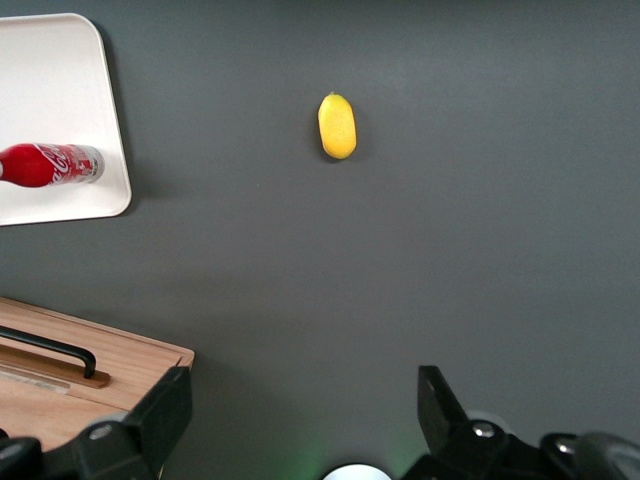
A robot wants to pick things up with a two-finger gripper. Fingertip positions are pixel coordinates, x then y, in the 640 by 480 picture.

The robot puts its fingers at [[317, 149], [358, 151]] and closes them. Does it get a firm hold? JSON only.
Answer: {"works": true}

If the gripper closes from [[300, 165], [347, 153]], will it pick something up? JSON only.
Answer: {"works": false, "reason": "finger_hits_object"}

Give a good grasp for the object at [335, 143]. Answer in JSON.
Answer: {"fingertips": [[312, 132], [360, 124]]}

